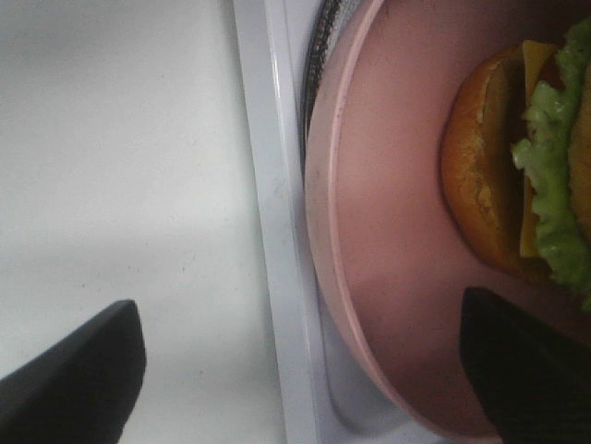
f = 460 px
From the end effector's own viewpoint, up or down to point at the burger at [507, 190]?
up

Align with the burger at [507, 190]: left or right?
right

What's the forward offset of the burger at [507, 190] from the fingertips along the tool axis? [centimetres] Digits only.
7.1

